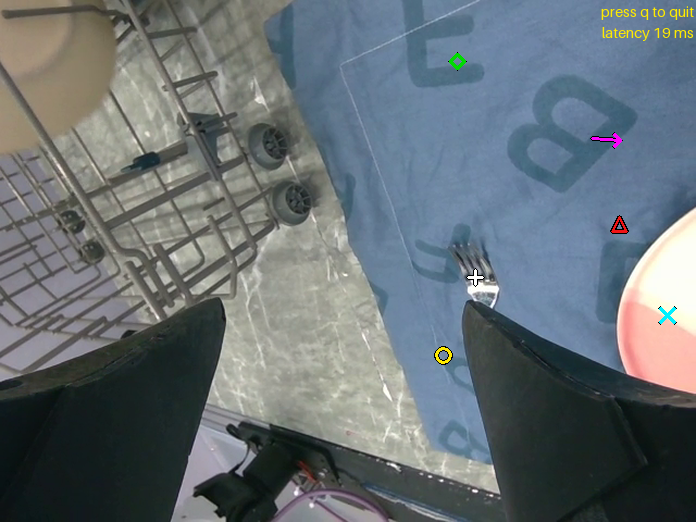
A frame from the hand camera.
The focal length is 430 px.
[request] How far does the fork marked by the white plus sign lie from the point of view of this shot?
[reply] approximately 29.5 cm
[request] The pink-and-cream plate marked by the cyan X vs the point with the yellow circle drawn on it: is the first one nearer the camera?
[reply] yes
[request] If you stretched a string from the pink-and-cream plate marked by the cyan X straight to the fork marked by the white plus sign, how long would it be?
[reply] approximately 11.0 cm
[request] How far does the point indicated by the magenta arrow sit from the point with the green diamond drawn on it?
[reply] approximately 9.3 cm
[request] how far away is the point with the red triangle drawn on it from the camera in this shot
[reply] approximately 22.7 cm
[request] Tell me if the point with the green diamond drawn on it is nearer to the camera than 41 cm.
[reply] yes
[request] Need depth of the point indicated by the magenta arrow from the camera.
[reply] approximately 20.8 cm
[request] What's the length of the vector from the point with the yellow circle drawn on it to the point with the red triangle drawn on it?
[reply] approximately 17.3 cm
